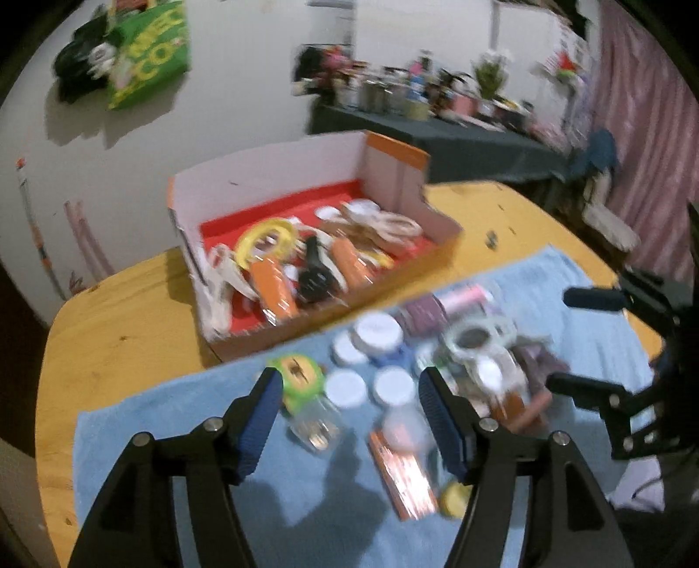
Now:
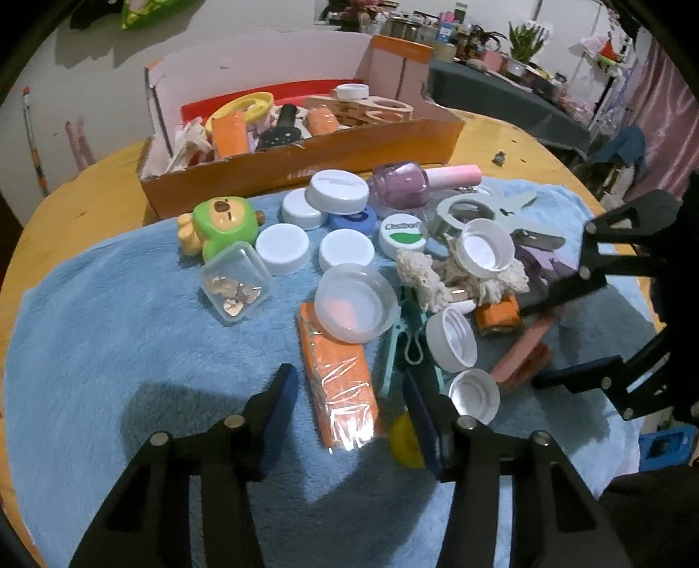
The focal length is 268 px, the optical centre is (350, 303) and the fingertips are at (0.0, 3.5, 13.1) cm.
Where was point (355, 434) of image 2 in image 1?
[421, 510]
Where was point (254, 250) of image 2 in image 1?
[327, 399]
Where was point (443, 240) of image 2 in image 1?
[461, 364]
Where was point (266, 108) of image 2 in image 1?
[291, 241]
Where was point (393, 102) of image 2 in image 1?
[401, 218]
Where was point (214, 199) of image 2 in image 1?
[282, 357]
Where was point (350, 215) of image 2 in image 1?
[390, 354]
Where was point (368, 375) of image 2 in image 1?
[424, 471]
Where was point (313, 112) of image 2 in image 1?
[335, 245]
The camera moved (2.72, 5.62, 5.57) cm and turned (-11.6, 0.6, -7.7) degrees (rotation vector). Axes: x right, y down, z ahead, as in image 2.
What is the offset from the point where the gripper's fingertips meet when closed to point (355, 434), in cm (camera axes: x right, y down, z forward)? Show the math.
Match in image 1: (421, 510)
Lens distortion: too large to triangulate
Depth ≈ 10.6 cm
Right of the camera ≈ 0.2 cm
Down from the camera ≈ 5.7 cm
Offset = (right, down, depth) - fingertips = (0.2, 5.7, 10.6) - (0.0, 3.5, 13.1) = (0.2, 2.2, -2.5) cm
Would the fingertips close on that exact spot? maybe
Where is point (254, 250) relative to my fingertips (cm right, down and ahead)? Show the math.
Match in image 1: (327, 399)
Lens distortion: too large to triangulate
Depth ≈ 13.0 cm
Right of the camera ≈ -4.9 cm
Down from the camera ≈ -2.7 cm
Offset = (right, down, depth) - fingertips = (-4.9, -2.7, 13.0) - (0.0, 3.5, 13.1) = (-4.9, -6.2, -0.1) cm
Would the fingertips close on that exact spot? no
